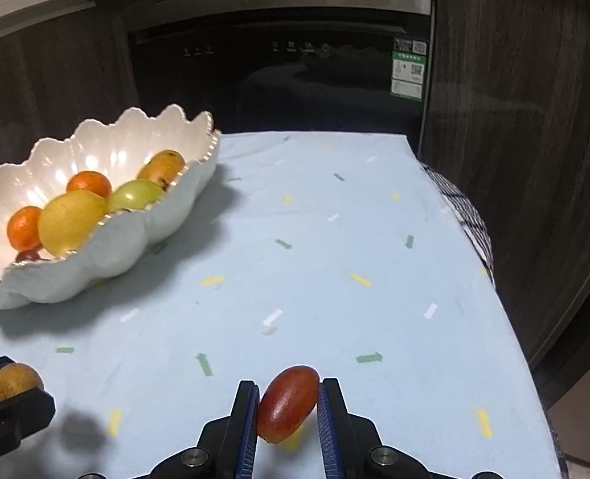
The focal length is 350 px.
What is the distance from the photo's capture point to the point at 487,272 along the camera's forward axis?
9.17 inches

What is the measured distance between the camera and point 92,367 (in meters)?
0.175

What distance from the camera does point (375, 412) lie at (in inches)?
5.87

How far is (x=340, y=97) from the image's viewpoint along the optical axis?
0.485m

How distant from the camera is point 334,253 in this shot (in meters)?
0.246

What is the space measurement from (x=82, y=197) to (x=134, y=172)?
0.414ft

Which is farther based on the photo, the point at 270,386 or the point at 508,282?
the point at 508,282

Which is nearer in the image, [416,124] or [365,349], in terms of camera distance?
[365,349]

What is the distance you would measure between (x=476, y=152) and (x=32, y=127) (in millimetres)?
752

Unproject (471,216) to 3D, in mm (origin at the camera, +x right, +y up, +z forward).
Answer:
(157, 26, 287)

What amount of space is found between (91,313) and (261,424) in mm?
169

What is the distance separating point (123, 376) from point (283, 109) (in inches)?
18.89

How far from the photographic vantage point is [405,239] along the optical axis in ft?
0.833

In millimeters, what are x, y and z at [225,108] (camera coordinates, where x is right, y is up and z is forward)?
(-123, 241, 598)

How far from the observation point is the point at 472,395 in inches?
5.88

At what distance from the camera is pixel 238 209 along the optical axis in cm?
29.9

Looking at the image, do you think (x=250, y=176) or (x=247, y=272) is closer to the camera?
(x=247, y=272)

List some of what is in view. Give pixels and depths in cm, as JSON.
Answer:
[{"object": "bench", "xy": [339, 259], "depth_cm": 24.0}, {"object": "smooth red oval fruit", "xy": [287, 404], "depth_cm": 10.4}]
